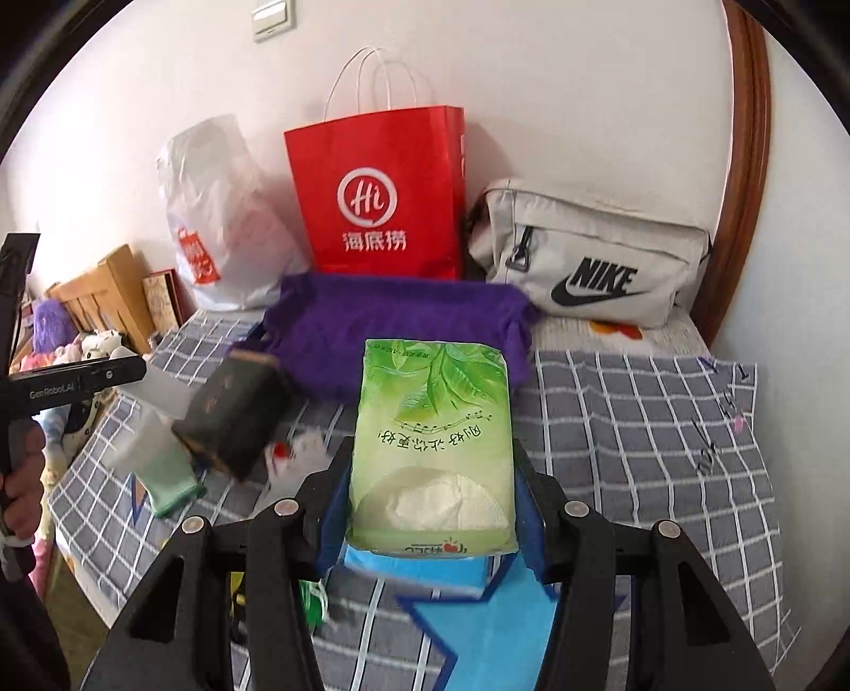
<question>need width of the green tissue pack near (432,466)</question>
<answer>About 4.8 cm.</answer>
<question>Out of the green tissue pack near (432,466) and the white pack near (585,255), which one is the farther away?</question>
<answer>The white pack.</answer>
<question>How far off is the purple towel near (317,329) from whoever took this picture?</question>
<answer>About 43.1 cm.</answer>
